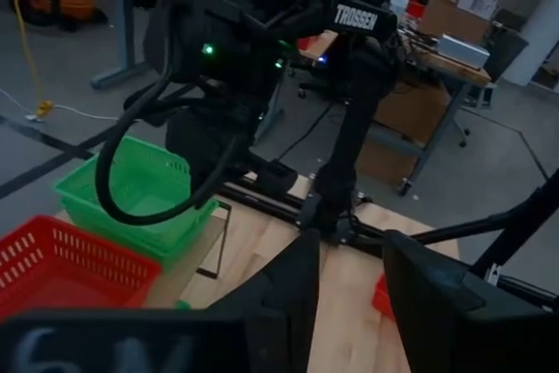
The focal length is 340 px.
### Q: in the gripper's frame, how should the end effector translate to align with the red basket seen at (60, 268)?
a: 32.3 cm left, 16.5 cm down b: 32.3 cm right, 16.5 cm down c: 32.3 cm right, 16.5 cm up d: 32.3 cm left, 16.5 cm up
a

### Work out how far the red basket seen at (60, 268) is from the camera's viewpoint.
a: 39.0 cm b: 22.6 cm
a

